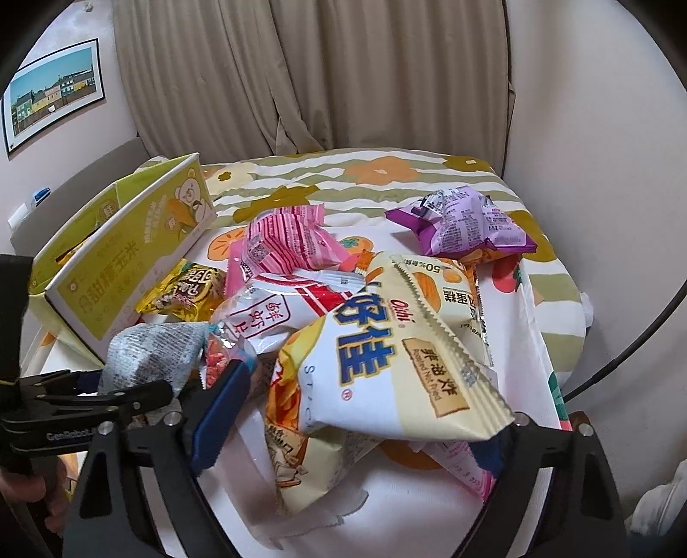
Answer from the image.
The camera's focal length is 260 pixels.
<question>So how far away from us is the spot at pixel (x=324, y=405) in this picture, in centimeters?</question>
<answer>about 7.8 cm</answer>
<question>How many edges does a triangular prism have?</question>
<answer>A triangular prism has nine edges.</answer>
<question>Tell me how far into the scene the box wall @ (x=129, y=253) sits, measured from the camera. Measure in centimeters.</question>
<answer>about 22.2 cm</answer>
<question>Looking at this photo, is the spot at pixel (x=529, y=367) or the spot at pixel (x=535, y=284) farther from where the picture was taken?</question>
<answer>the spot at pixel (x=535, y=284)</answer>
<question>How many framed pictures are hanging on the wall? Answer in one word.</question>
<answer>One</answer>
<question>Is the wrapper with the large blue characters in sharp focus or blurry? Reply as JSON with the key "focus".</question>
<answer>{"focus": "sharp"}</answer>
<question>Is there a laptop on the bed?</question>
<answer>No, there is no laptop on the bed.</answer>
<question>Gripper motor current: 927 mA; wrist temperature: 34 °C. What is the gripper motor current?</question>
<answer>The gripper motor current is 927 mA.</answer>
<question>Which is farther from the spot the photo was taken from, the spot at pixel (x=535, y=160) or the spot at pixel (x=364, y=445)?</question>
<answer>the spot at pixel (x=535, y=160)</answer>
